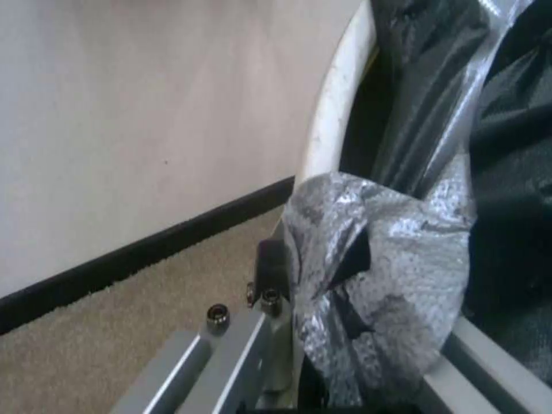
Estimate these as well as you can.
[request] Work out how far the point at <144, 68> is from the point at <203, 301>. I need it in inches. Roughly is fine.
[reply] 12 inches.
[request] Work out how far the point at <106, 255> is from the camera's viewpoint. I need it in inches. Roughly is fine.
[reply] 19 inches.
[request] From where the camera stands, is the point at <217, 86> or the point at <94, 156> closer?
[reply] The point at <94, 156>.
